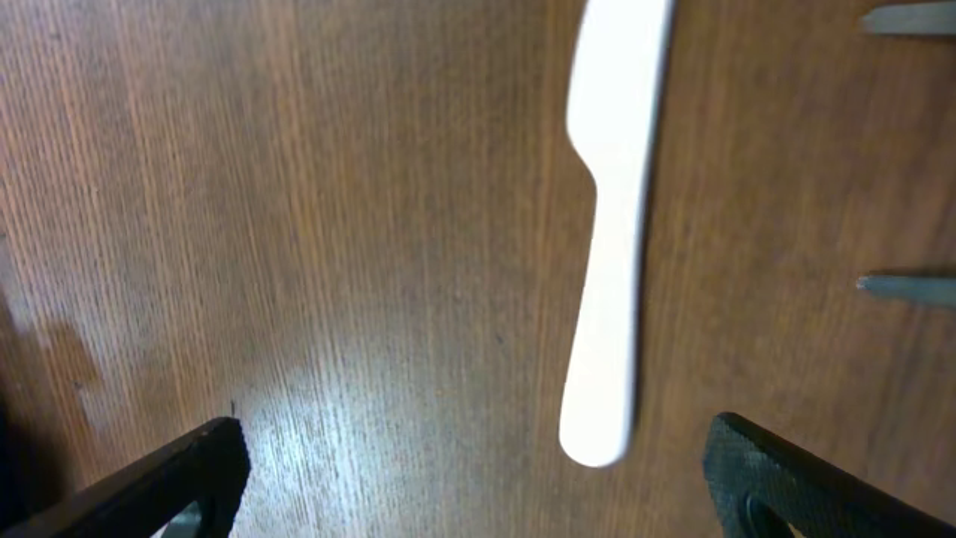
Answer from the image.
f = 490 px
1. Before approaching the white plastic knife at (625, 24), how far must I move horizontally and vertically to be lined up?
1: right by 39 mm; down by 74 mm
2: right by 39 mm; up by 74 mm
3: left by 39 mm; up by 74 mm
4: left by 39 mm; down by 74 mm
2
